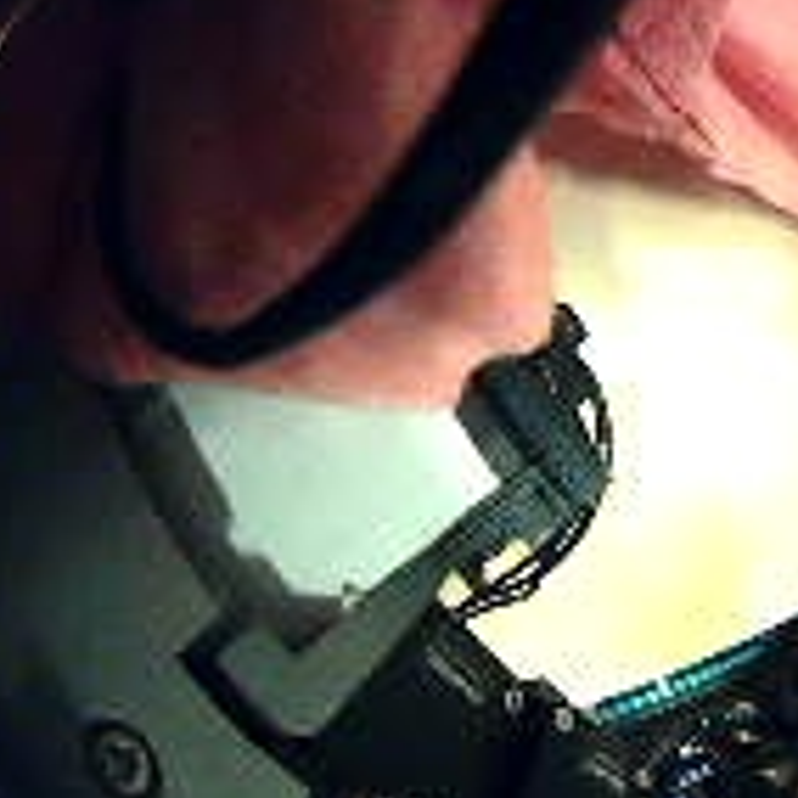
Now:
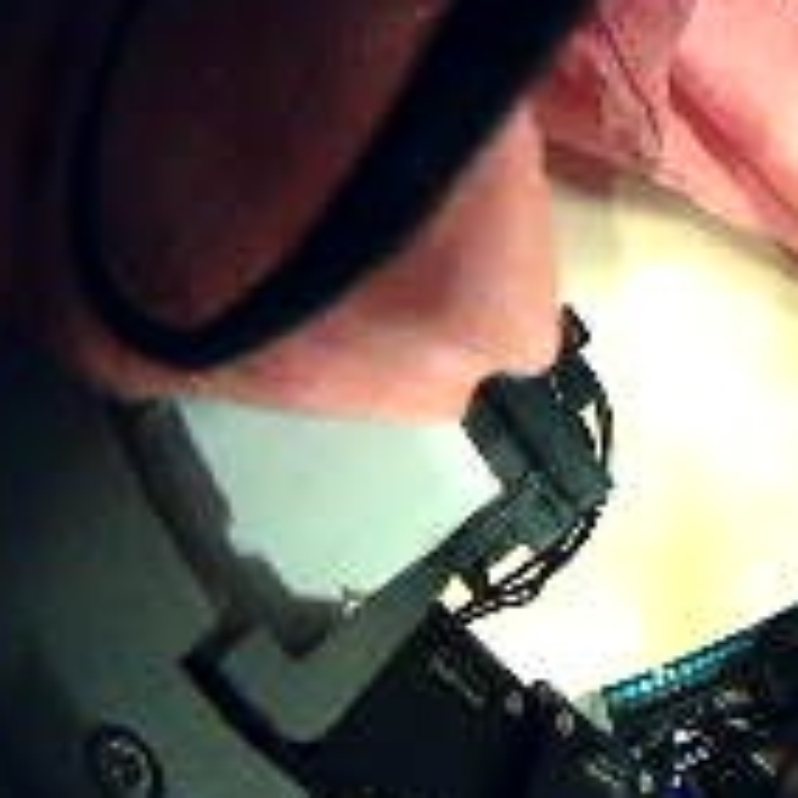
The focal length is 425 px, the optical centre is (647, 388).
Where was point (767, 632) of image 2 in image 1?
[778, 638]
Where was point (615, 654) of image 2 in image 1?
[615, 657]
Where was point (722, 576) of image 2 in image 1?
[735, 573]
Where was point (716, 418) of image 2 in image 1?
[728, 383]
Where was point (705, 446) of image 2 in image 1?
[715, 417]
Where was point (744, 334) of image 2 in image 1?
[759, 284]
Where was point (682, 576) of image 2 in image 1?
[689, 572]
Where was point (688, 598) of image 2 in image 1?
[696, 599]
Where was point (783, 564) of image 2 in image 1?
out of view
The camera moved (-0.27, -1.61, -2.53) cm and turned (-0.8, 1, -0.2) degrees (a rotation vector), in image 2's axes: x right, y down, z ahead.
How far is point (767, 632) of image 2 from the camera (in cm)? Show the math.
Match in image 1: (778, 638)
Lens distortion: too large to triangulate
Estimated depth ≈ 31.8 cm
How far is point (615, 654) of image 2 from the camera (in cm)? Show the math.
Match in image 1: (615, 657)
Lens distortion: too large to triangulate
Estimated depth ≈ 18.9 cm
